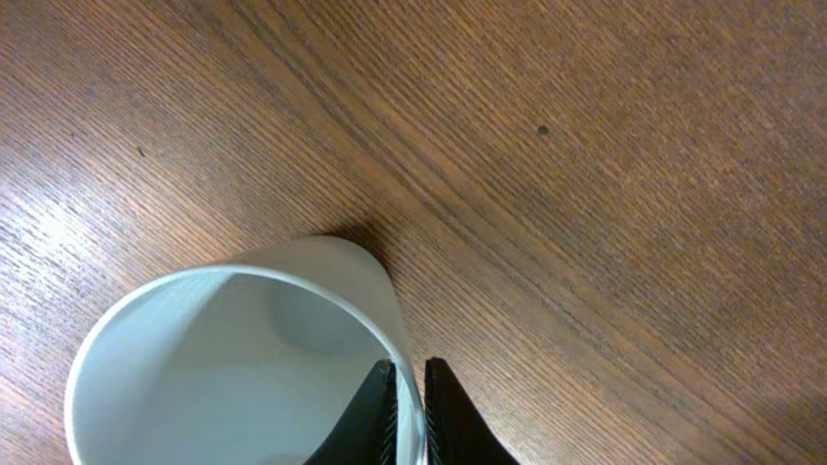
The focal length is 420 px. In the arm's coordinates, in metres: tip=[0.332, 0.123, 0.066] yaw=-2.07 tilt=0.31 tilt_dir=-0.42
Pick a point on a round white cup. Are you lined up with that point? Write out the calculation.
Round white cup: at (225, 361)
Where the gripper would land: (417, 288)
Offset right in the image ≈ -0.059 m
Offset up in the image ≈ -0.013 m
Image right, in the arm's axes = (cos(yaw), sin(yaw)) = (cos(-2.07), sin(-2.07)) = (-0.479, -0.878)
Image up, in the arm's axes = (-sin(yaw), cos(yaw)) = (0.878, -0.479)
Move = offset right × image right + offset up × image up = -0.059 × (-0.479, -0.878) + (-0.013) × (0.878, -0.479) = (0.017, 0.058) m
Goal = tip + move = (0.332, 0.123) + (0.017, 0.058) = (0.349, 0.181) m
Distance to move = √(0.017² + 0.058²) = 0.060 m
Lined up (within 0.02 m)? 0.060 ≥ 0.02, so no
